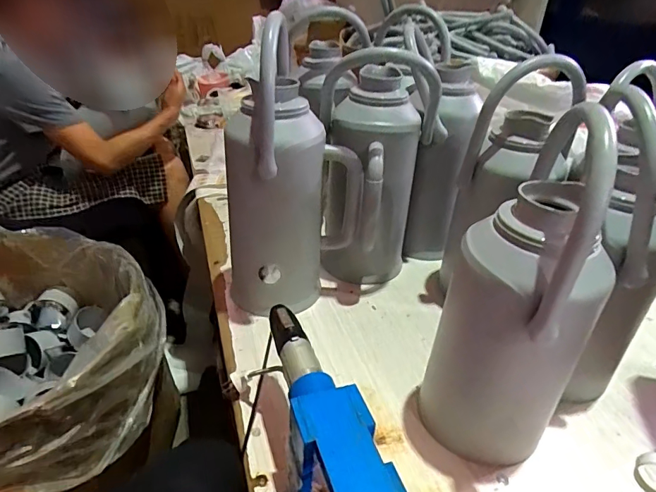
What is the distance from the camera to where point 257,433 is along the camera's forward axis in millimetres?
599

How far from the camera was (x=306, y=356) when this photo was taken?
0.522 m

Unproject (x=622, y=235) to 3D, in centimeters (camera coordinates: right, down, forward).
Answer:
(34.0, -1.3, 51.3)

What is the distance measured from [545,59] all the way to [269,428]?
64.3 cm

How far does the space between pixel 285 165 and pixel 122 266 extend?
61.6 cm

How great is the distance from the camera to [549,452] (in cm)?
59.5

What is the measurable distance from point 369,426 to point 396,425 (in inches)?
8.72

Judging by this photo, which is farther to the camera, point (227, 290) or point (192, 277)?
point (192, 277)

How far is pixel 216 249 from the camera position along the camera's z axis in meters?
1.089

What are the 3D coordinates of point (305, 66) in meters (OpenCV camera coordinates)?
(-0.046, -0.374, 0.926)

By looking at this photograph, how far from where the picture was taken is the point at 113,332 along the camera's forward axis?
86.0 cm

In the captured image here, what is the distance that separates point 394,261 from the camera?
939 mm

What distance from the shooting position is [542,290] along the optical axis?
1.382ft

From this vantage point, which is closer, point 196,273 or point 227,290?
point 227,290

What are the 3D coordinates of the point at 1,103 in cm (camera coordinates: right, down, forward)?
(-75.9, -33.2, 103.3)

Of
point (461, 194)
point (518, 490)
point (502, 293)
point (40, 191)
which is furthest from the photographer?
point (40, 191)

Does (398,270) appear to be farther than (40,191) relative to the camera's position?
No

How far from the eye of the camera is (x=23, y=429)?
2.361 ft

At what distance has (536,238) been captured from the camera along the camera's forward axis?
43.2 centimetres

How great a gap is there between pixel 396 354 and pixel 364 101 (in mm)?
425

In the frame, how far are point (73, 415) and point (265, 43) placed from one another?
683mm

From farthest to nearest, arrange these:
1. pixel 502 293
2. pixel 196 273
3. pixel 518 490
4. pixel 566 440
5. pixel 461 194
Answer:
pixel 196 273
pixel 461 194
pixel 566 440
pixel 518 490
pixel 502 293

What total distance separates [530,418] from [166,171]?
1.078 meters
